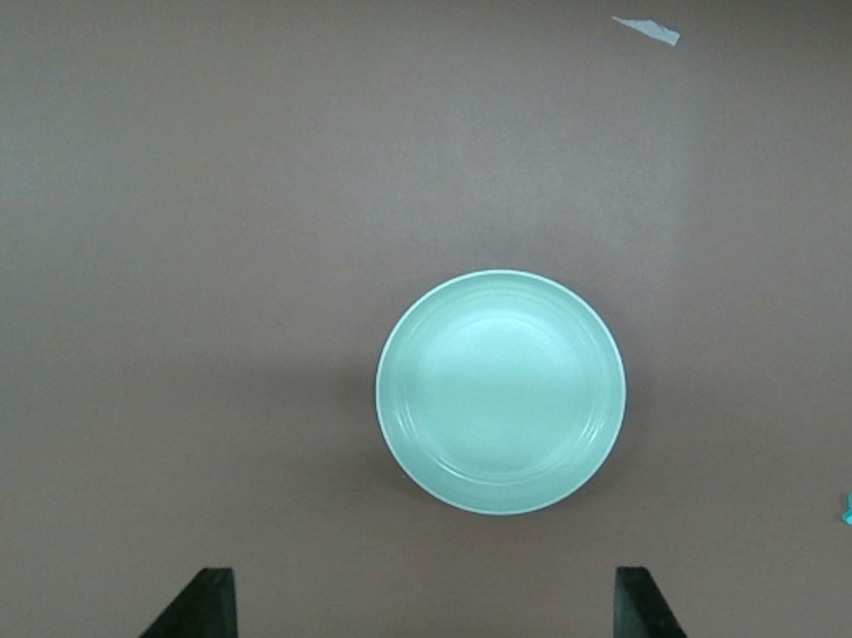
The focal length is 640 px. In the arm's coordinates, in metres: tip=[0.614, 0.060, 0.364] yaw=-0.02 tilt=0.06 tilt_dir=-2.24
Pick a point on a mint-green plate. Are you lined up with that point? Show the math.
Mint-green plate: at (501, 372)
Spot straight below the gripper: (470, 355)
Gap right in the image ≈ 0.024 m
Gap up in the image ≈ -0.014 m
Image right, in the arm's axes = (cos(yaw), sin(yaw)) = (cos(-0.02), sin(-0.02)) = (1.000, -0.020)
Image up, in the arm's axes = (-sin(yaw), cos(yaw)) = (0.020, 1.000)
Move = gap right × image right + gap up × image up = 0.024 × (1.000, -0.020) + (-0.014) × (0.020, 1.000) = (0.024, -0.014) m
Target = tip + move = (0.614, 0.060) + (0.024, -0.014) = (0.638, 0.046) m
Distance to move = √(0.024² + (-0.014)²) = 0.028 m
Lined up (within 0.02 m)? 0.028 ≥ 0.02, so no
